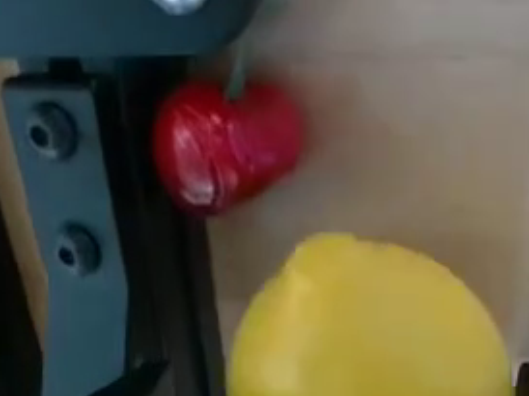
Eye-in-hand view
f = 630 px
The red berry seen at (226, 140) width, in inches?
0.7 in

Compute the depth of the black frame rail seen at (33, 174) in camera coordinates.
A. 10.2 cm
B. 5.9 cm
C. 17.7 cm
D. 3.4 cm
A.

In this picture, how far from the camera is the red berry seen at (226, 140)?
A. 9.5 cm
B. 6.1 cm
A.

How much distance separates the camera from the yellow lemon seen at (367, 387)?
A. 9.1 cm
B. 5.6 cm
A.

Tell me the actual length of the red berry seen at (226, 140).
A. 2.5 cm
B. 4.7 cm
A.

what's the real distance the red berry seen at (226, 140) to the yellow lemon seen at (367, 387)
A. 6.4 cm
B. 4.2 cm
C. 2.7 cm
B.

